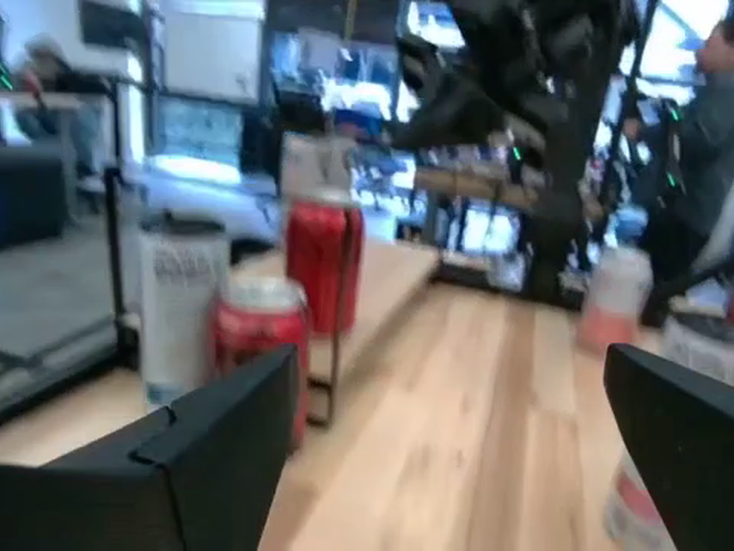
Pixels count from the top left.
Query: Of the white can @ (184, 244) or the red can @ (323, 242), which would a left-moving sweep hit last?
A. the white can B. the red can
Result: A
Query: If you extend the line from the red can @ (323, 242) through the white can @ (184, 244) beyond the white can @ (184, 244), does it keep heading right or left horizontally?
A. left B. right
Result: A
